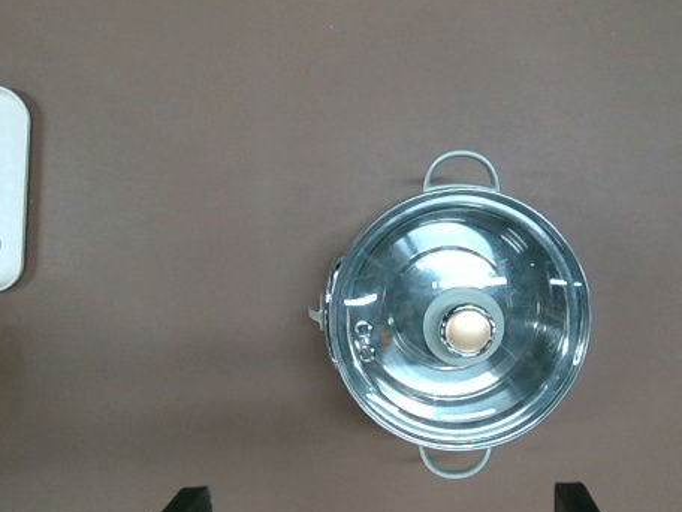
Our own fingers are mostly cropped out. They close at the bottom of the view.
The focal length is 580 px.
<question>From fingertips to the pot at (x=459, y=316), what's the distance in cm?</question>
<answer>32</answer>
